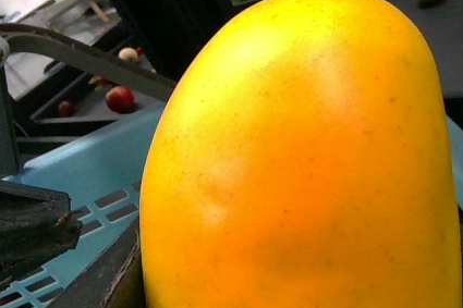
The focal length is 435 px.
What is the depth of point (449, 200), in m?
0.072
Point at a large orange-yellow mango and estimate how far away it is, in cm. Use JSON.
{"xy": [303, 200], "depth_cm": 6.4}
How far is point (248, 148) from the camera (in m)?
0.066
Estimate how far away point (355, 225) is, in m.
0.063
